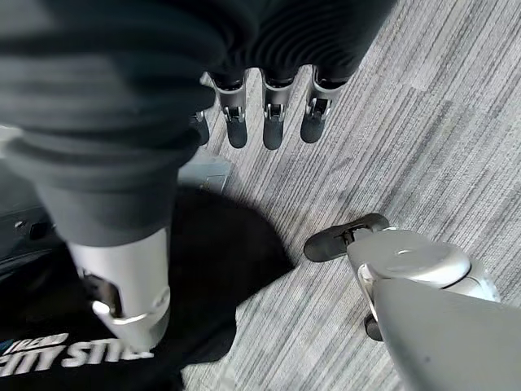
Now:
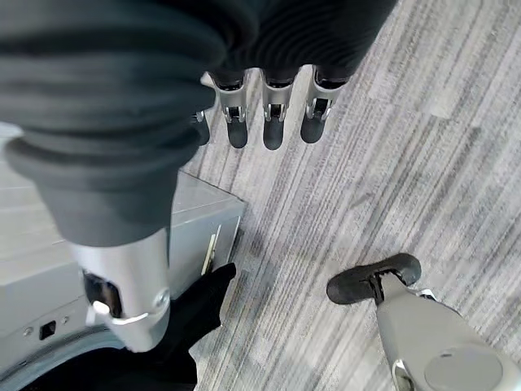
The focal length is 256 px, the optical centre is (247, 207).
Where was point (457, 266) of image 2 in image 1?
[421, 226]
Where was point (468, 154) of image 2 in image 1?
[439, 124]
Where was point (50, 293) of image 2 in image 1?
hidden
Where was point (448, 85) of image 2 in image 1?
[427, 61]
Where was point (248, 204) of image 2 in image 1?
[235, 167]
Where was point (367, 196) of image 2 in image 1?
[347, 161]
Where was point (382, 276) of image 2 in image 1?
[354, 231]
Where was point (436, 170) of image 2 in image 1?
[411, 138]
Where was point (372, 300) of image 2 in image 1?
[344, 256]
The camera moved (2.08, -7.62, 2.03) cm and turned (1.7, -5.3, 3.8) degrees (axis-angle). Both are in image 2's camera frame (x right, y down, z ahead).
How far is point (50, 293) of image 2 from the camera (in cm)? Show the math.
Same point in image 1: hidden, so can't triangulate
Estimated depth ≈ 24.2 cm
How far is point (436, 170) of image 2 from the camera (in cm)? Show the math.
Same point in image 1: (411, 138)
Lens distortion: small
Corrected for the turn = (411, 138) rotated by (-1.7, 5.3, -3.8) degrees = (440, 130)
Disparity in y = 130 - 170 = -40 px
Pixels from centre = 130 - 207 = -77 px
Depth = (focal length * move down - pixels from centre * move ahead) / disparity = (256 * (-7.62) - (-77) * 2.03) / (-40) = (-1950.72 - (-156.31)) / (-40) = -1794.41 / (-40) = 44.9 cm
